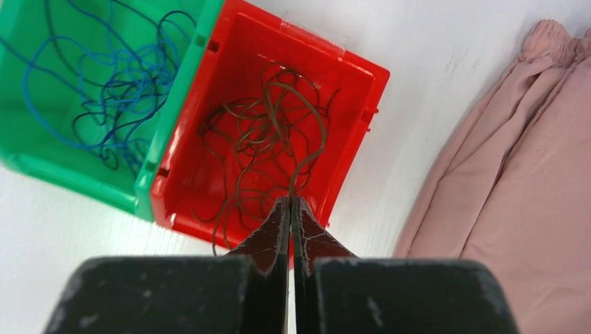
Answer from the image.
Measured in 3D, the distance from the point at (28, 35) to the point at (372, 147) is 27.2 centimetres.
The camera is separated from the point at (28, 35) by 19.3 centimetres.
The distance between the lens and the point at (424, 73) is 28.4 centimetres.
